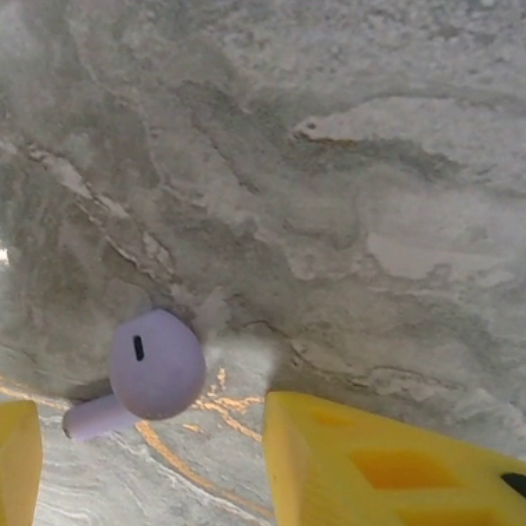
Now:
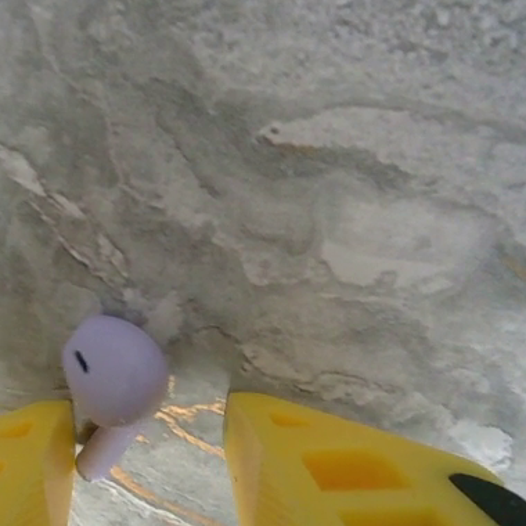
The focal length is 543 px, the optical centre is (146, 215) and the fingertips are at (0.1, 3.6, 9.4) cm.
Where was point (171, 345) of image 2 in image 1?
[219, 338]
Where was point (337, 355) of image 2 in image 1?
[390, 349]
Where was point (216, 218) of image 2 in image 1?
[257, 214]
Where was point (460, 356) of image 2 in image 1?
out of view
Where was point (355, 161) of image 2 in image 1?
[398, 152]
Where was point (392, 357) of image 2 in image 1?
[450, 352]
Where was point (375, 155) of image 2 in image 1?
[420, 146]
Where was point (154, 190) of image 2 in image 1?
[194, 189]
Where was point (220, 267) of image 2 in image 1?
[264, 263]
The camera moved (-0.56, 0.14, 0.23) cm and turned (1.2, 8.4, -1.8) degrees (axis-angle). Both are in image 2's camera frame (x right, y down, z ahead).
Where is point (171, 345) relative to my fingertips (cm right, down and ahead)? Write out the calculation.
Match in image 1: (219, 338)
Lens distortion: small
With the camera's turn undone = (219, 338) rotated by (-1.2, -8.4, 1.8) degrees = (135, 350)
Parallax in x = 135 - 171 = -36 px
Pixels from centre = 135 - 146 = -11 px
Depth = (focal length * move right - pixels from centre * move ahead) / parallax = (543 * (-0.56) - (-11) * 0.23) / (-36) = (-304.08 - (-2.53)) / (-36) = -301.55 / (-36) = 8.4 cm
Right of the camera = (x - centre x) * depth / focal length = (171 - 146) * 8.4 / 543 = 0.4 cm
Down from the camera = (y - centre y) * depth / focal length = (345 - 215) * 8.4 / 543 = 2.0 cm
From the fingertips = (right, down, depth) - fingertips = (0.4, 2.0, 8.4) - (0.1, 3.6, 9.4) = (0.3, -1.6, -1.0) cm
Between the fingers? no
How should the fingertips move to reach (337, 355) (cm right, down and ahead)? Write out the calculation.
Match in image 1: (390, 349)
Lens distortion: small
With the camera's turn undone = (390, 349) rotated by (-1.2, -8.4, 1.8) degrees = (296, 360)
Parallax in x = 296 - 337 = -41 px
Pixels from centre = 296 - 146 = 150 px
Depth = (focal length * move right - pixels from centre * move ahead) / parallax = (543 * (-0.56) - 150 * 0.23) / (-41) = (-304.08 - 34.5) / (-41) = -338.58 / (-41) = 8.3 cm
Right of the camera = (x - centre x) * depth / focal length = (337 - 146) * 8.3 / 543 = 2.9 cm
Down from the camera = (y - centre y) * depth / focal length = (355 - 215) * 8.3 / 543 = 2.1 cm
From the fingertips = (right, down, depth) - fingertips = (2.9, 2.1, 8.3) - (0.1, 3.6, 9.4) = (2.8, -1.5, -1.1) cm
Between the fingers? maybe
